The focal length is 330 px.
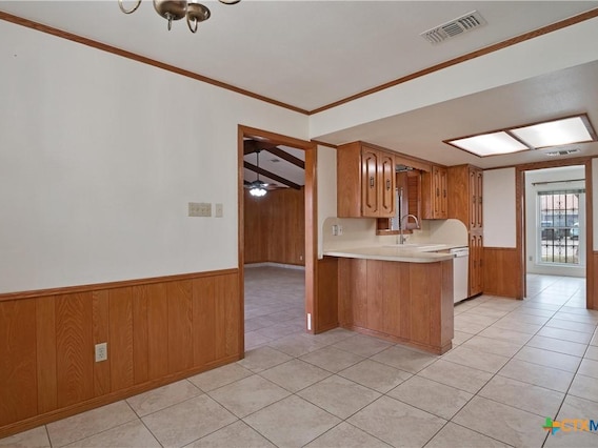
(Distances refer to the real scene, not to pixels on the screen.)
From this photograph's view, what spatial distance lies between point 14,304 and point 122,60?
1809 millimetres

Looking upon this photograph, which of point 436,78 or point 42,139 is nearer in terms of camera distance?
point 42,139

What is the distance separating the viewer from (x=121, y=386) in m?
2.38

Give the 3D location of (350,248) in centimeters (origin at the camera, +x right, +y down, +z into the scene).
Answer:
(66, 32, 424)

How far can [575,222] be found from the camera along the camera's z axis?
303 inches

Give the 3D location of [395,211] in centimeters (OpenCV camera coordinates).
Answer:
(132, -17, 451)

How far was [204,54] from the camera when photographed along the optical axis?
8.09 ft

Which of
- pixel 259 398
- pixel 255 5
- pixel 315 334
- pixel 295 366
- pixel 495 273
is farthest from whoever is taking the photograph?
pixel 495 273

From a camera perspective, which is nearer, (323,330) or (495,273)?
(323,330)

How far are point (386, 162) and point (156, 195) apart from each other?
295 centimetres

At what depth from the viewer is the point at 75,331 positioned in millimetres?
2193

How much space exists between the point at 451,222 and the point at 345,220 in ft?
8.31

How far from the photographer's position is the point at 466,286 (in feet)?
17.5

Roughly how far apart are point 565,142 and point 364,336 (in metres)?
3.45

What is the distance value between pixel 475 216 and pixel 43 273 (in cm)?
593

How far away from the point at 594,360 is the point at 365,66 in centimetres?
332

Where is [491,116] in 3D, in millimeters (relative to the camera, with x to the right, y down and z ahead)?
(1754, -985, 3014)

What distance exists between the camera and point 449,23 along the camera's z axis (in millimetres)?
2091

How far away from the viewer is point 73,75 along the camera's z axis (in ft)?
7.20

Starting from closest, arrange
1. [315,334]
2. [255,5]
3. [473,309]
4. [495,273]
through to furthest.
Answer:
[255,5]
[315,334]
[473,309]
[495,273]

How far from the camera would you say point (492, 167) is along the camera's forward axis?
5752 millimetres

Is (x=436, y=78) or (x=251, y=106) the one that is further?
(x=251, y=106)

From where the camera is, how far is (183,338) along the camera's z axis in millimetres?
2704
